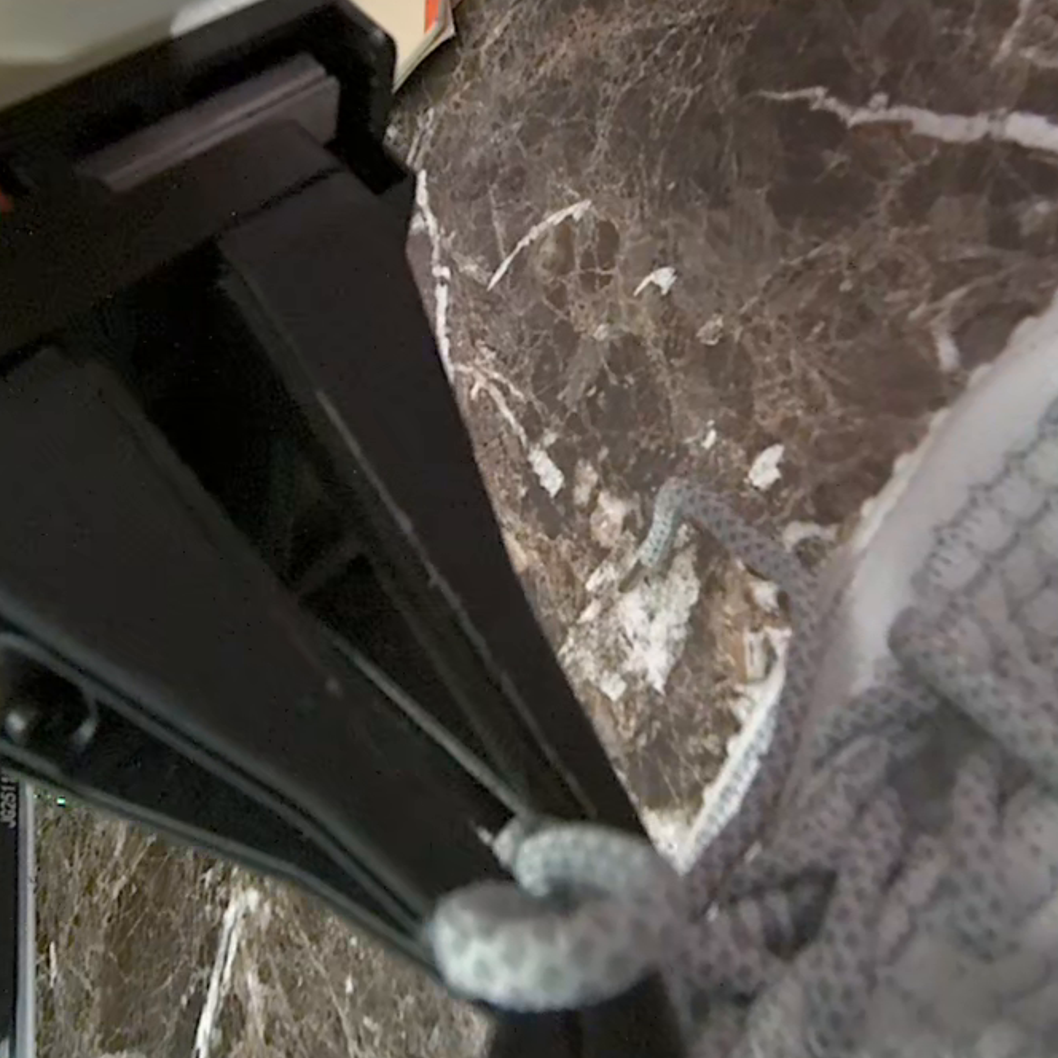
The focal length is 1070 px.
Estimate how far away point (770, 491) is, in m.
0.213
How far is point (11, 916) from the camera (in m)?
0.407
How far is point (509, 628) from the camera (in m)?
0.101
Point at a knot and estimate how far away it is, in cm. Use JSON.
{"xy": [548, 940], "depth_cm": 8.2}
